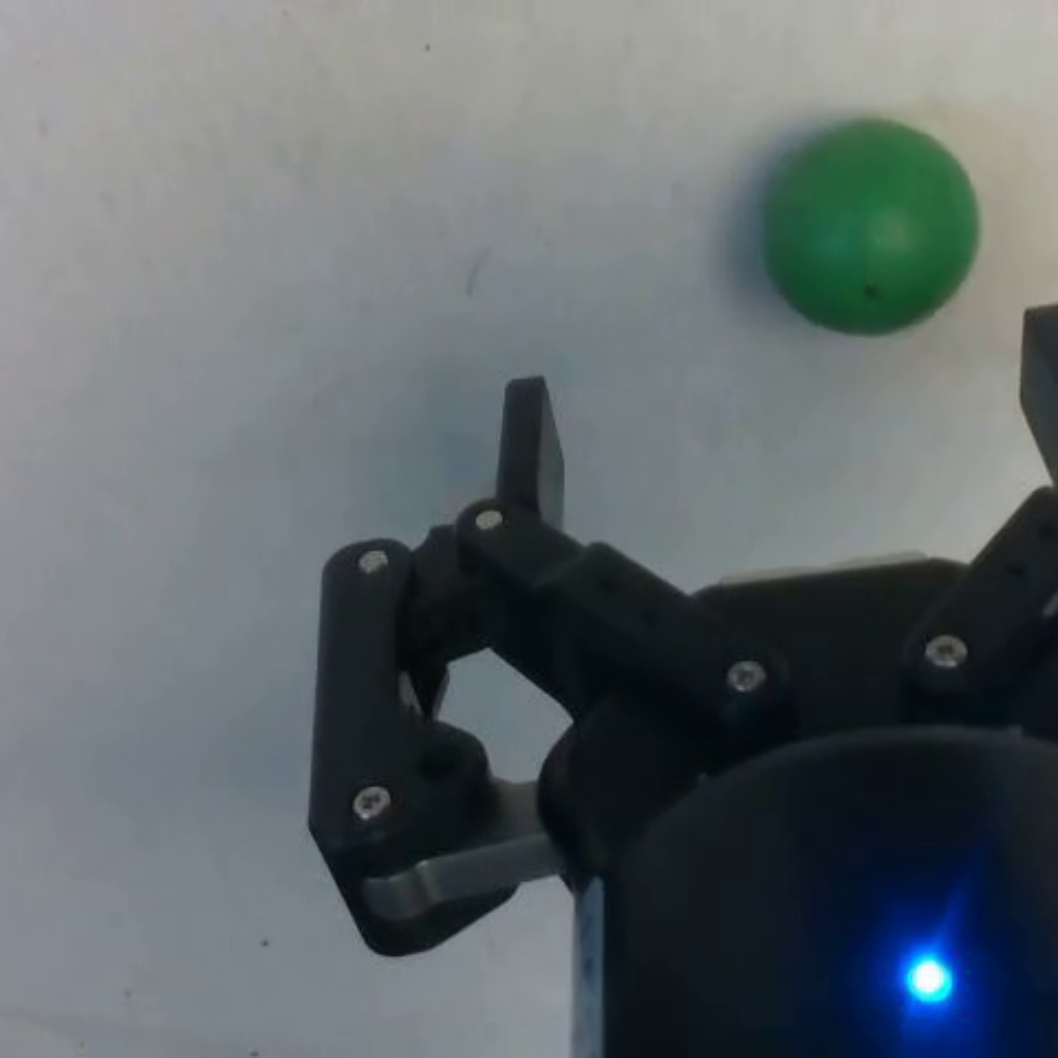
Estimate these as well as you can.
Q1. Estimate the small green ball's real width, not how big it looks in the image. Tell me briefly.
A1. Close to 1.7 inches.

